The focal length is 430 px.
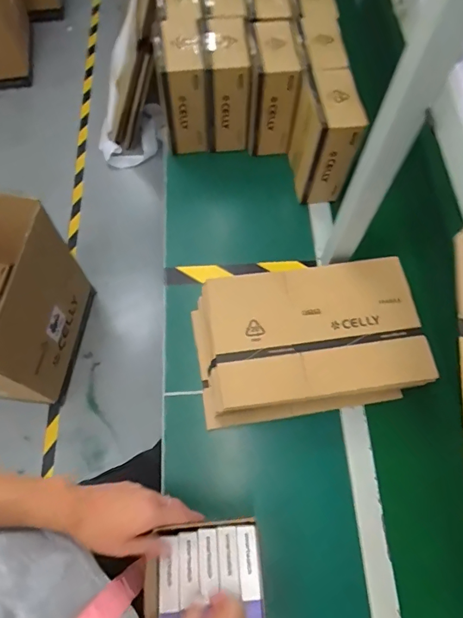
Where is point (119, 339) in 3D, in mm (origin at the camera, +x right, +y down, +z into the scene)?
(-418, 113, 1609)

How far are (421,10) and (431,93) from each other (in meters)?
0.08

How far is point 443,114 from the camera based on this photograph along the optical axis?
1.489ft

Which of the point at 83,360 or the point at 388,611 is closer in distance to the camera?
the point at 388,611

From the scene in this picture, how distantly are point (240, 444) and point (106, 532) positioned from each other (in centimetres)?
44.2

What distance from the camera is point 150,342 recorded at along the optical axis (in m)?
1.60

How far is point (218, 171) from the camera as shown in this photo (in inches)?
41.68

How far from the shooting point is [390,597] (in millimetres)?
635

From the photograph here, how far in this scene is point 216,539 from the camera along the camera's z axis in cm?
58.5

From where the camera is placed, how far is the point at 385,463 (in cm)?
94.5

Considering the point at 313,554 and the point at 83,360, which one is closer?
the point at 313,554

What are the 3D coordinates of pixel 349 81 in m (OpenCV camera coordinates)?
(0.208, -0.402, 0.759)

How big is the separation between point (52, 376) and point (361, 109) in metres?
1.19

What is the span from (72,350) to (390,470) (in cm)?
111.1

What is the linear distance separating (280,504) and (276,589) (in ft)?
0.46

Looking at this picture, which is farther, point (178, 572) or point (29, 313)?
point (29, 313)

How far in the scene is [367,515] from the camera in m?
0.68

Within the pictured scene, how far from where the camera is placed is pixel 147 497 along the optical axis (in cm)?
50.9

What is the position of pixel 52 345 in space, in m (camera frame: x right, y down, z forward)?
(-0.566, 0.116, 1.358)

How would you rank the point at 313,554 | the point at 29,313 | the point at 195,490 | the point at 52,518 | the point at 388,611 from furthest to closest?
the point at 29,313
the point at 195,490
the point at 313,554
the point at 388,611
the point at 52,518

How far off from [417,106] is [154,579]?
2.127 feet

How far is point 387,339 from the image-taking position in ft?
2.25

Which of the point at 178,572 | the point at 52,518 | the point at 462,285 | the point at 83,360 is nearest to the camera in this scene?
the point at 462,285
